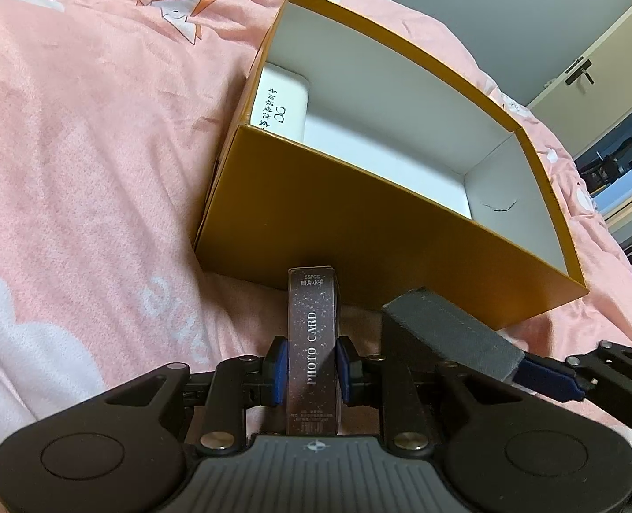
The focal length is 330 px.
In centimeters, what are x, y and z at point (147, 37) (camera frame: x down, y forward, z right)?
(-17.8, 19.3, -13.5)

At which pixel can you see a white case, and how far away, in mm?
[280, 104], 257 mm

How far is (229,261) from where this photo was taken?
177 mm

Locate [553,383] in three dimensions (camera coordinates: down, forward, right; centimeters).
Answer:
(7.8, 15.2, 14.8)

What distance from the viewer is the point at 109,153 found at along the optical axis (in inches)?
5.47

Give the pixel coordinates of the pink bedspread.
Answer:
(72,170)

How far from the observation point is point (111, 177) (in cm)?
13.1

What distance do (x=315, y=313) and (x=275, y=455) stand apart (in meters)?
0.089

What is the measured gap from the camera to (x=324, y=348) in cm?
13.5

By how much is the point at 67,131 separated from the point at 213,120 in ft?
0.395

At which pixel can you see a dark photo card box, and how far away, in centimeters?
(313,347), 13.5 centimeters

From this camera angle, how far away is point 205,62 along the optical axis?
0.770 feet

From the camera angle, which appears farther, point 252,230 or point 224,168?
point 252,230

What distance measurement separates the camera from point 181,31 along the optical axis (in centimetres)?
23.6

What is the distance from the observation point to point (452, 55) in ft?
1.433

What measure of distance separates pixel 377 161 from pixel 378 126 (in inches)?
1.81

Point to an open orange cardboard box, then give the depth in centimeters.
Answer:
(358,218), 14.0 centimeters

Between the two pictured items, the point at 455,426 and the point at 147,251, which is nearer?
the point at 455,426

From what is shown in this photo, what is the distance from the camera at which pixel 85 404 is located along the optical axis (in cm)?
5.9

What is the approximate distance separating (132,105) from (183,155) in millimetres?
51

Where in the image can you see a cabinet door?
[587, 69]

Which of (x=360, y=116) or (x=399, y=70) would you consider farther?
(x=360, y=116)
